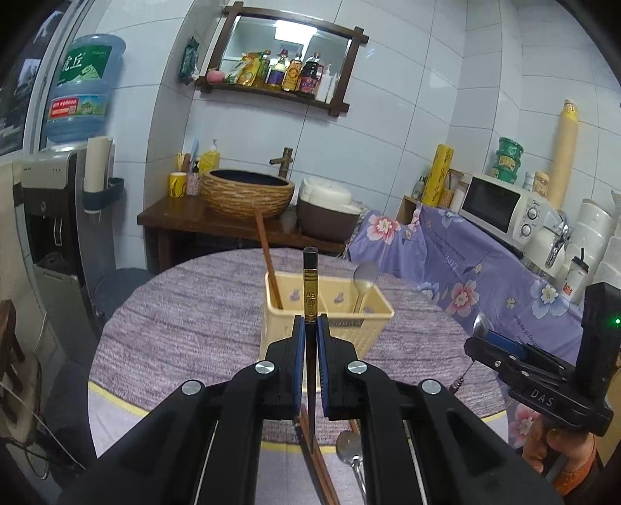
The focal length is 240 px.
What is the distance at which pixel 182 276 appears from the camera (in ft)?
1.493

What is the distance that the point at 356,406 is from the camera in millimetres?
62

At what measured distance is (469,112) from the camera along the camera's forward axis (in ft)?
3.212

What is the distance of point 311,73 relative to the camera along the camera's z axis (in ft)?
2.765

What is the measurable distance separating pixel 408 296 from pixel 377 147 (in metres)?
0.923

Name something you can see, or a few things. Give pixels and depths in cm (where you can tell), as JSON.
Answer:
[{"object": "dark chopstick", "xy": [309, 288], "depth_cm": 10.8}, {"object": "cream utensil basket", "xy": [330, 311]}]

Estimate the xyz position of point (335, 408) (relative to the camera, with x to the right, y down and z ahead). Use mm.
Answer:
(7, 45, 62)

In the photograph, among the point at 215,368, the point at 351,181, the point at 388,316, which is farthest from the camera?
the point at 351,181

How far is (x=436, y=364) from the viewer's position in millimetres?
394

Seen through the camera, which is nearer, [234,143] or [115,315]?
[115,315]

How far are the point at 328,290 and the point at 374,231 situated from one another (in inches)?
25.75

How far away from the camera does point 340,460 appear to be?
8.34 inches

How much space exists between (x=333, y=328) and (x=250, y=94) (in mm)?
1166

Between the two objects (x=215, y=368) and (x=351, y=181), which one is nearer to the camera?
(x=215, y=368)

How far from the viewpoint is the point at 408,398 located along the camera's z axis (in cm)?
6.2

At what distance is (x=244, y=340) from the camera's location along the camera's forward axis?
1.184 ft

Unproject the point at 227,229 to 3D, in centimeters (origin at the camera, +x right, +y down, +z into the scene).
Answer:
(-28.6, -10.5, 77.3)

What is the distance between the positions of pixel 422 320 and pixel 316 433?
39.3 cm
